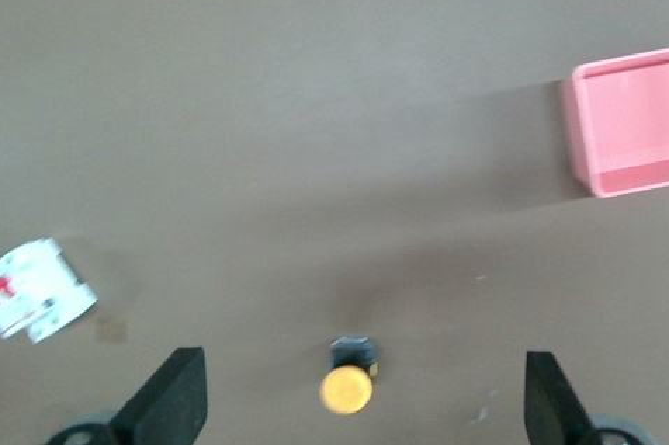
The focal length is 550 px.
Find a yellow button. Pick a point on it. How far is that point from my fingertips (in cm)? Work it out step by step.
Where the fingertips would meet: at (371, 365), depth ≈ 16.4 cm
Yellow button: at (345, 390), depth ≈ 44.2 cm
Ahead = object depth − fingertip depth = 44.2 − 16.4 = 27.8 cm
Right of the fingertips ≈ -4.0 cm
Down from the fingertips ≈ 12.3 cm
Total distance = √(ahead² + right² + down²) = √(27.8² + (-4.0)² + 12.3²) = 30.7 cm
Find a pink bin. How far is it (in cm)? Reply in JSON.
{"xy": [664, 117], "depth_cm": 50.7}
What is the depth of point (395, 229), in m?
0.51
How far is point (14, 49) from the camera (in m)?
0.49
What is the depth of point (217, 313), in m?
0.52
